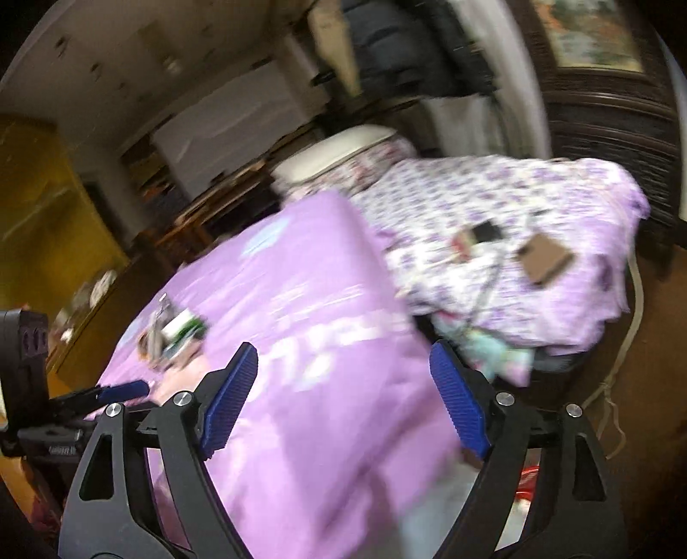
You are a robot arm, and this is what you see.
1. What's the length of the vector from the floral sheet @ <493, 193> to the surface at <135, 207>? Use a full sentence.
The floral sheet @ <493, 193> and the surface at <135, 207> sit about 3.787 metres from each other.
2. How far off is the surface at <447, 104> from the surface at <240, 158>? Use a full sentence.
In the real scene, the surface at <240, 158> and the surface at <447, 104> are separated by 2.666 metres, point to point.
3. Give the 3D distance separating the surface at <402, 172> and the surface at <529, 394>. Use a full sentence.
Measured point to point, the surface at <402, 172> and the surface at <529, 394> are 1.133 metres apart.
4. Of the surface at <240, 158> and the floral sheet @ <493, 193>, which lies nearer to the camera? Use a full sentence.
In the depth comparison of the surface at <240, 158> and the floral sheet @ <493, 193>, the closer one is the floral sheet @ <493, 193>.
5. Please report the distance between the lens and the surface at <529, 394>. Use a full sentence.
The surface at <529, 394> sits 0.486 metres from the camera.
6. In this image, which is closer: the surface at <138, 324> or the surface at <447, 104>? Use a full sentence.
For the surface at <138, 324> versus the surface at <447, 104>, closer to the camera is the surface at <138, 324>.
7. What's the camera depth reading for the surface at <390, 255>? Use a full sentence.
From the lens, the surface at <390, 255> is about 0.674 metres away.
